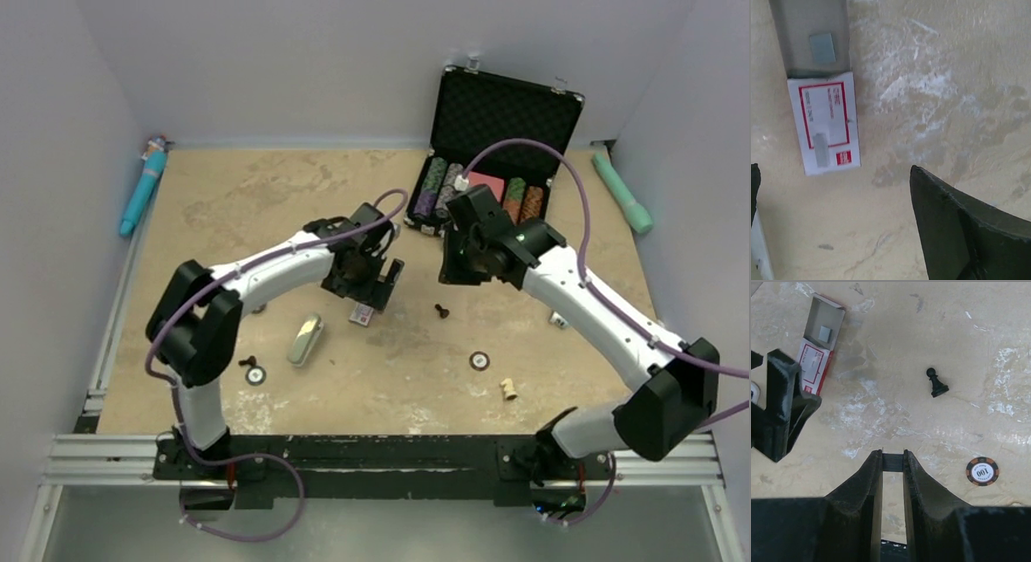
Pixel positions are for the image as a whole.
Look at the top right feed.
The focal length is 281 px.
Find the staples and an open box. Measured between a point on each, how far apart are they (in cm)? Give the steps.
Staples: at (822, 49), depth ≈ 15.8 cm
Open box: at (826, 124), depth ≈ 17.5 cm
Offset across the image ≈ 4.2 cm
Depth offset = 17.5 − 15.8 = 1.7 cm
Straight-line distance = √(offset across the image² + depth offset²) = √(4.2² + 1.7²) = 4.5 cm
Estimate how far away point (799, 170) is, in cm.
20.5
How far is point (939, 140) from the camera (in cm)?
20.5
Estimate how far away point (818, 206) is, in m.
0.22
